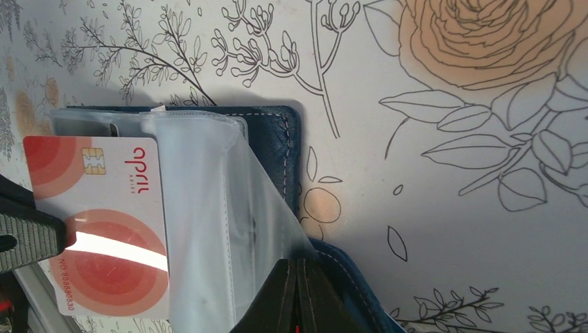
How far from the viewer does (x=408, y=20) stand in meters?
0.071

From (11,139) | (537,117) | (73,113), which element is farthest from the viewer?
(11,139)

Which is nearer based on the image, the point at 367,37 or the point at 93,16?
the point at 367,37

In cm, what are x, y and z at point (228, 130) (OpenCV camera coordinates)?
(-2.2, -1.3, 9.8)

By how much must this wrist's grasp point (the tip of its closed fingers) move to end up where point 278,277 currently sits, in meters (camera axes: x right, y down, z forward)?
(-0.006, -0.006, -0.017)

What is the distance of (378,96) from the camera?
0.078m

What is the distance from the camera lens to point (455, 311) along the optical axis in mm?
75

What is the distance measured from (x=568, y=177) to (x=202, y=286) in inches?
4.66

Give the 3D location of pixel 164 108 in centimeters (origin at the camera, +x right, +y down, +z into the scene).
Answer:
(-5.3, -2.4, 11.9)

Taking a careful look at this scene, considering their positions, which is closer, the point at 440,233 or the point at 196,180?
the point at 440,233

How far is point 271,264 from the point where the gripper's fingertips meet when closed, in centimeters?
1.2

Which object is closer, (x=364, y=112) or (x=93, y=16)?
(x=364, y=112)

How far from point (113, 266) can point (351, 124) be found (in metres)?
0.124

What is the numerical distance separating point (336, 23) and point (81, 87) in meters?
0.157

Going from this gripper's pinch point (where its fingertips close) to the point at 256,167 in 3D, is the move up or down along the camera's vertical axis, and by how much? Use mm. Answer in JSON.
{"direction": "up", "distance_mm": 34}

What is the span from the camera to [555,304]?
2.50 inches

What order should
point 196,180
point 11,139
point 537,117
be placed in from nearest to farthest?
point 537,117, point 196,180, point 11,139

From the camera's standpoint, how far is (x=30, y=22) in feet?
0.628

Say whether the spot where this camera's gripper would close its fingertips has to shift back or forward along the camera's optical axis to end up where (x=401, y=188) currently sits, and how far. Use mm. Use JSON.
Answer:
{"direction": "back", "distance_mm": 18}

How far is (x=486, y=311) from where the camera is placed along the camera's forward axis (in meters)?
0.071

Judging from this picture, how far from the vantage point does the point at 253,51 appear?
0.320 ft

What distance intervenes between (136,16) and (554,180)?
0.157 m

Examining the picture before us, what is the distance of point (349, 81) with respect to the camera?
8.2 centimetres

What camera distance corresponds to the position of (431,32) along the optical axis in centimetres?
6.9

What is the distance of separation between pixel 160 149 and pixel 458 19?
10.6cm

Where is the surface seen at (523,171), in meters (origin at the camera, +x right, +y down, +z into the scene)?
(0.049, 0.000, 0.063)

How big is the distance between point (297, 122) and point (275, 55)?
0.074 ft
